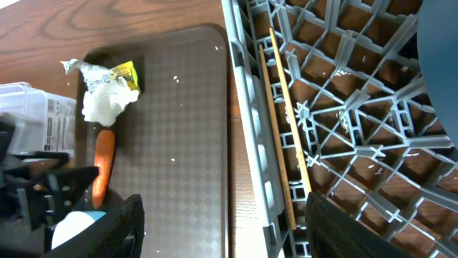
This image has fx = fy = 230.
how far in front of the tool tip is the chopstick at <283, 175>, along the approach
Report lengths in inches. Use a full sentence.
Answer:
The approach depth from the fingertips to the chopstick at <283, 175> is about 6.5 in.
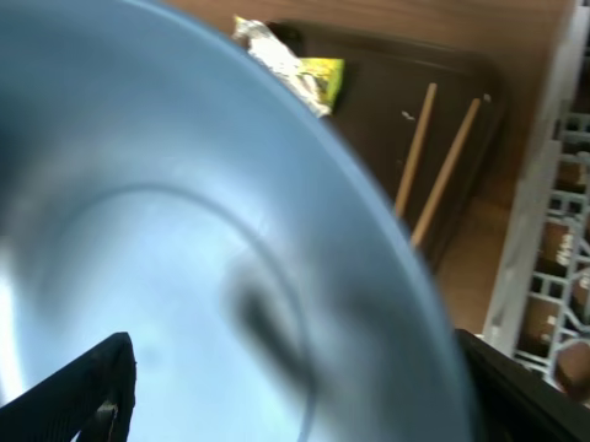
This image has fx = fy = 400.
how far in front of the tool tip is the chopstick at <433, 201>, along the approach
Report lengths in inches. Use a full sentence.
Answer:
The approach depth from the fingertips to the chopstick at <433, 201> is about 10.2 in.
